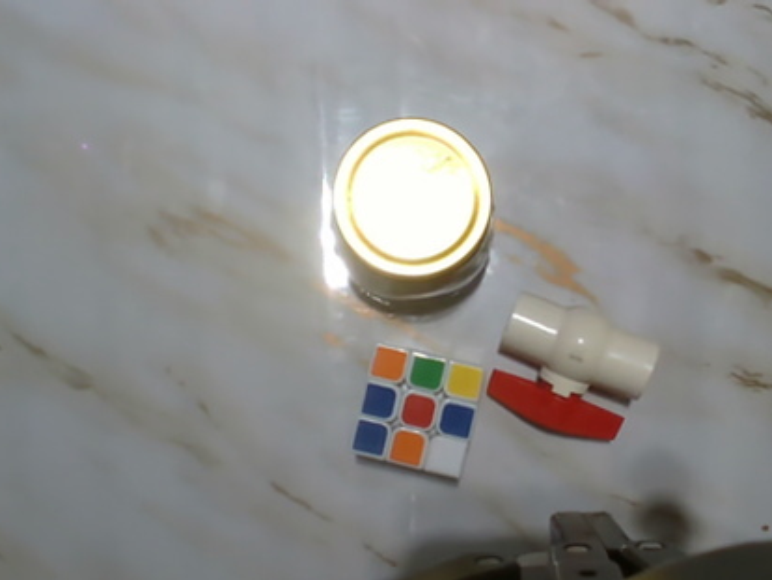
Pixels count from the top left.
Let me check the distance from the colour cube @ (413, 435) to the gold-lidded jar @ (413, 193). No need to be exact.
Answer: 11 cm
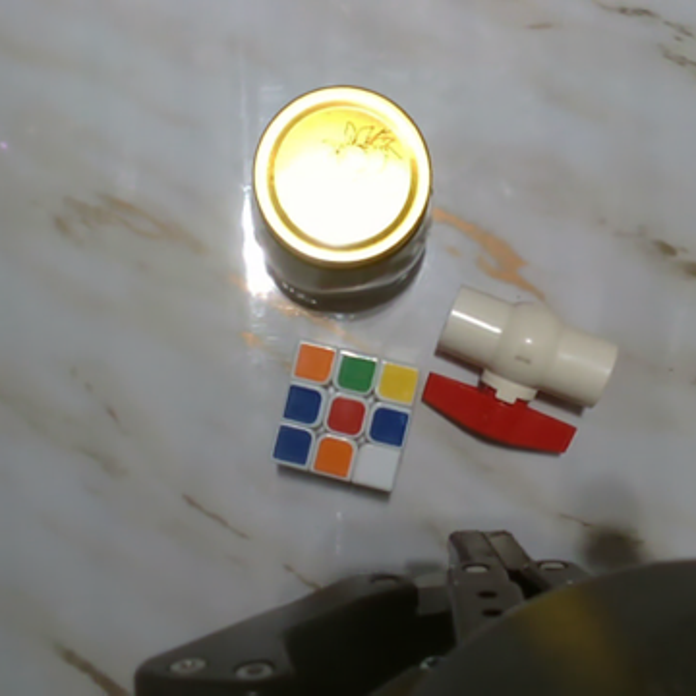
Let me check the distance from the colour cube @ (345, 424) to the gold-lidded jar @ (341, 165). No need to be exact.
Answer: 11 cm
